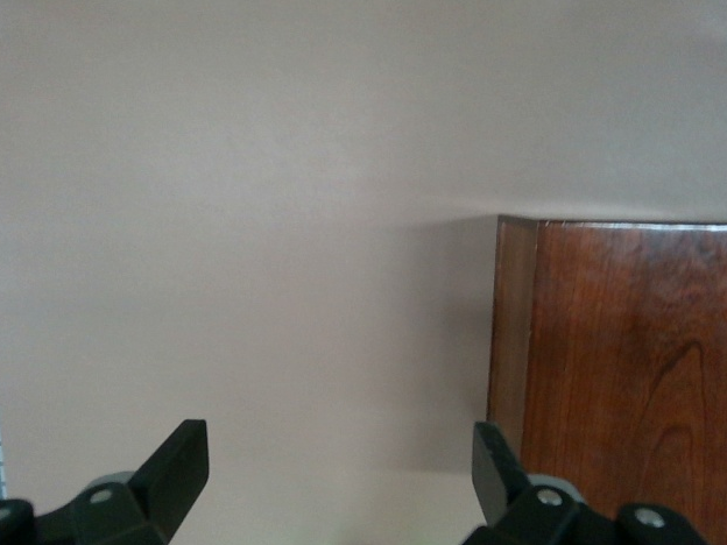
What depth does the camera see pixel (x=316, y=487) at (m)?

It's roughly 0.733 m from the lens.

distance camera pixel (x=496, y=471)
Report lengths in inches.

4.7 in from the camera.

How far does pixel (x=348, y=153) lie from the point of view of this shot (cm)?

It's about 64.9 cm away.

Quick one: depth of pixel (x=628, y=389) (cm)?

I'd estimate 44.6 cm.

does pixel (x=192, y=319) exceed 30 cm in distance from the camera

yes

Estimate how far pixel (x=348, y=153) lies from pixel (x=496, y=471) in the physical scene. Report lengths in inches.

Somewhere around 22.7 in.

